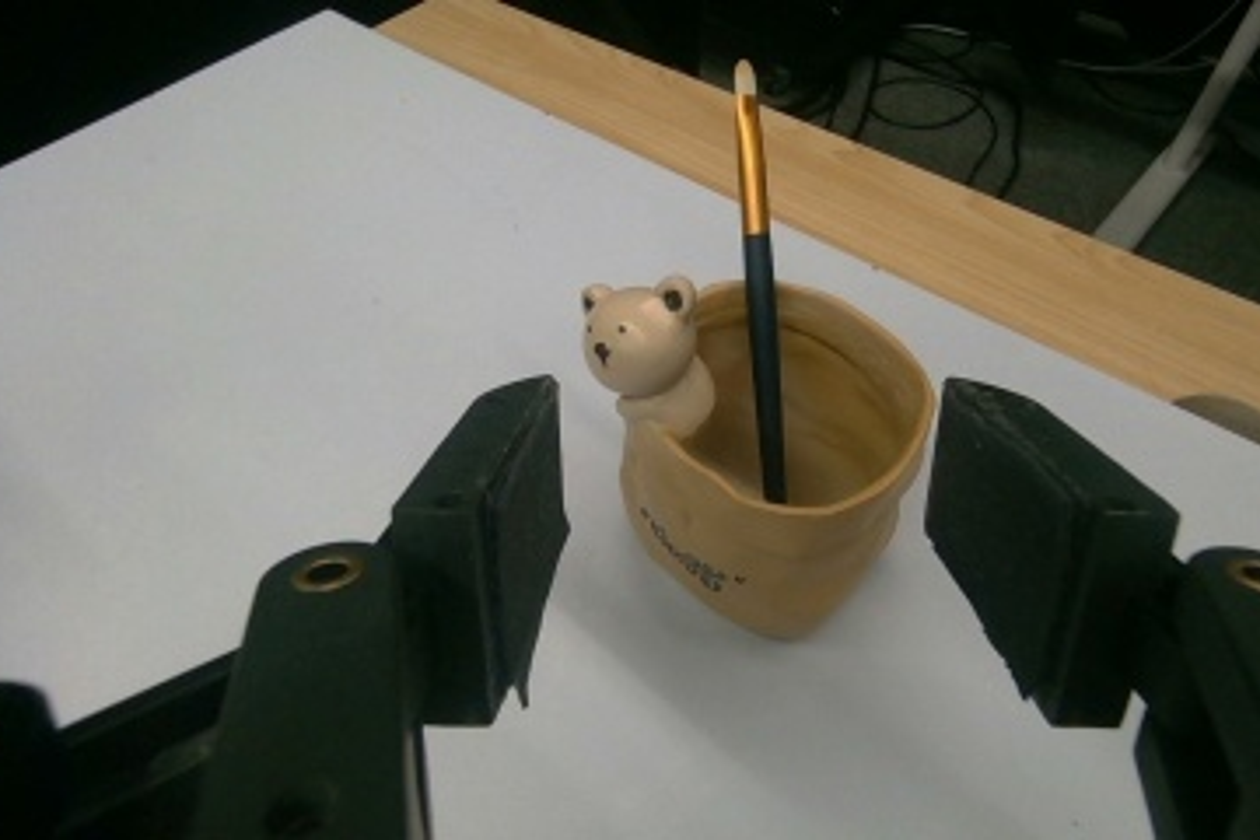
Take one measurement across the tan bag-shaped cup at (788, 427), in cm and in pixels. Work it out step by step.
True size ≈ 9.0 cm
Opposite edges: (696, 592), (856, 309)
Apparent size = √((856 − 696)² + (592 − 309)²) = 325 px
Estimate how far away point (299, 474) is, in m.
0.275
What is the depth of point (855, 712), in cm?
21.7
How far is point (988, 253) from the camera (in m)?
0.358
